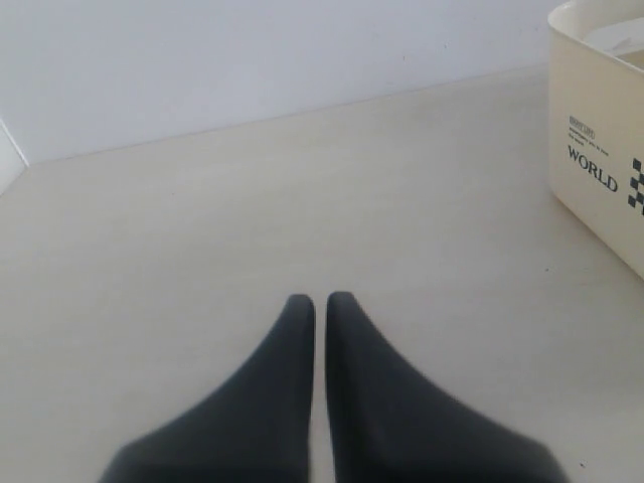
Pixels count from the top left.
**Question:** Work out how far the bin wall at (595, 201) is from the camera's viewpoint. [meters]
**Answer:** Close to 0.355 meters.

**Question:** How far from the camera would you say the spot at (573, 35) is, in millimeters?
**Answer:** 326 millimeters.

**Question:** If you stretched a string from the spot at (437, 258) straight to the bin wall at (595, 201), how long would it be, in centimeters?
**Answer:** My estimate is 11.8 centimeters.

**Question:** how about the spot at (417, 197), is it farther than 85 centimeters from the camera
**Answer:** No.

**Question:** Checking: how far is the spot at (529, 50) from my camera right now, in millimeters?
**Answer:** Close to 644 millimeters.

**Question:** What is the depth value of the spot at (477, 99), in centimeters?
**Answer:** About 61.5 centimeters from the camera.

